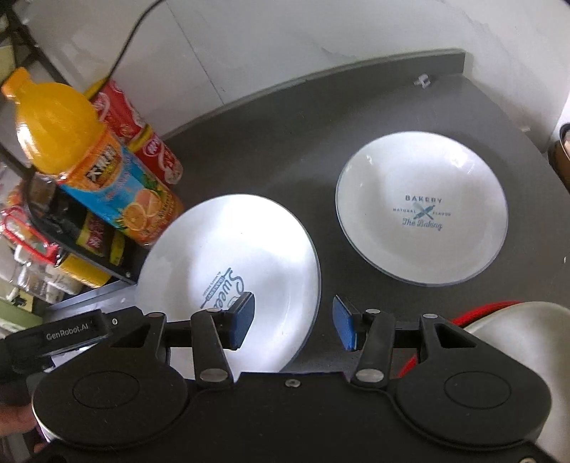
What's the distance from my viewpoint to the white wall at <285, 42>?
11.2 inches

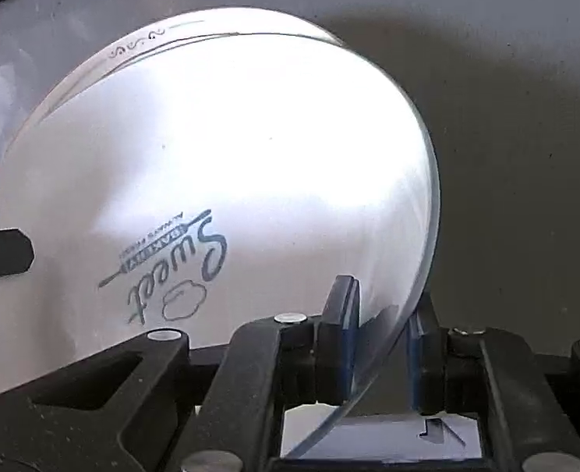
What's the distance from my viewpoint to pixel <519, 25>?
9.7 inches

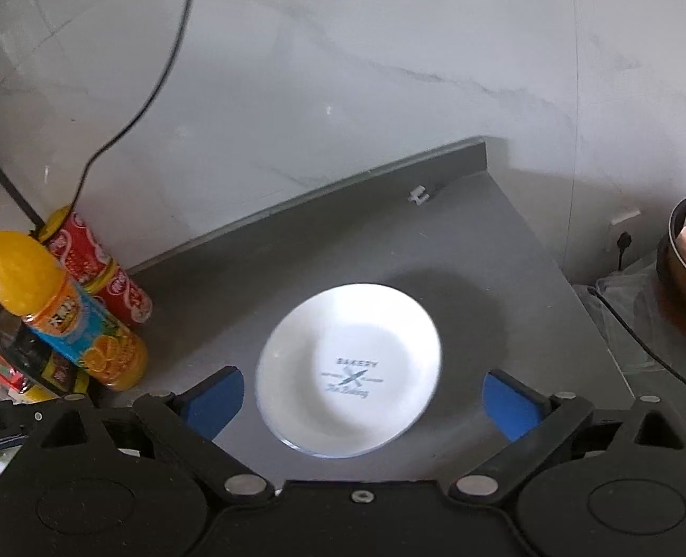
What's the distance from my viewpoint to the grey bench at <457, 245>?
16.9 inches

